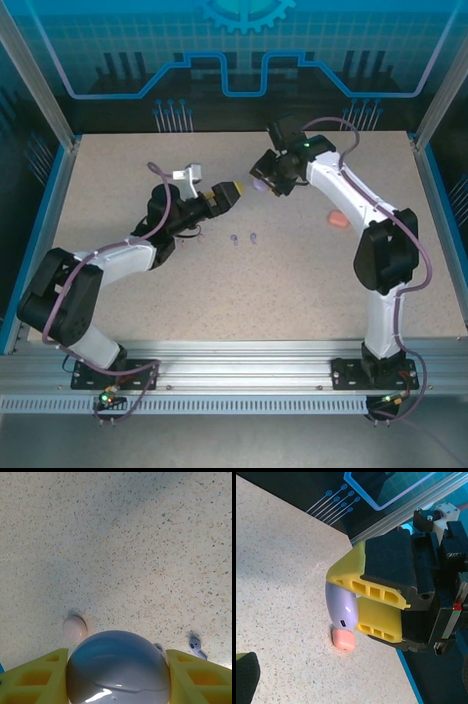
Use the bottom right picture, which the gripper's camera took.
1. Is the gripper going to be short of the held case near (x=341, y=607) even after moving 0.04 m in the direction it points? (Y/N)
Y
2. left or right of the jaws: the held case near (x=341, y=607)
left
